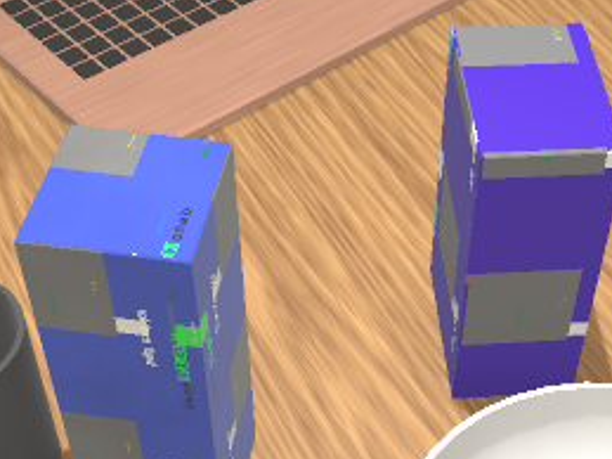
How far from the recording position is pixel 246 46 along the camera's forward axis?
0.874 meters

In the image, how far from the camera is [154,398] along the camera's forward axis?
20.66 inches

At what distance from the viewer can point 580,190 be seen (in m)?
0.561

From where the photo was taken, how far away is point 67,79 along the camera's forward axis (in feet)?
2.788

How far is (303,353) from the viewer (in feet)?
2.266

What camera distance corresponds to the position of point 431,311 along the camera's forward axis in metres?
0.712

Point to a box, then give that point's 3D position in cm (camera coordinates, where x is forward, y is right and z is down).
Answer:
[521, 204], at (56.5, 9.9, -1.1)
